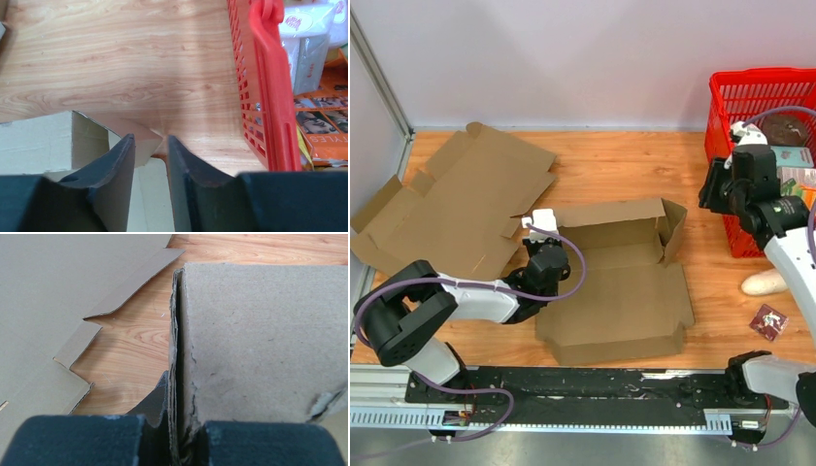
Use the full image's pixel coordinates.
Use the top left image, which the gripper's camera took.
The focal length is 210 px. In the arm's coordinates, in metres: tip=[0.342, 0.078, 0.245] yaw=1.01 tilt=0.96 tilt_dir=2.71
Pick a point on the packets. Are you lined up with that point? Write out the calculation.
Packets: at (307, 66)
Spot straight below the gripper: (174, 132)
Offset right in the image ≈ 0.162 m
Offset up in the image ≈ 0.077 m
Image right, in the arm's axes = (cos(yaw), sin(yaw)) = (cos(1.01), sin(1.01)) = (0.532, 0.847)
Image up, in the arm's axes = (-sin(yaw), cos(yaw)) = (-0.847, 0.532)
Move = offset right * image right + offset up * image up = 0.162 * (0.532, 0.847) + 0.077 * (-0.847, 0.532) = (0.021, 0.178) m
New position = tip + move = (0.342, 0.078) + (0.021, 0.178) = (0.363, 0.256) m
Length of the move = sqrt(0.021^2 + 0.178^2) = 0.179 m
Lined up (within 0.02 m)? 0.179 >= 0.02, so no
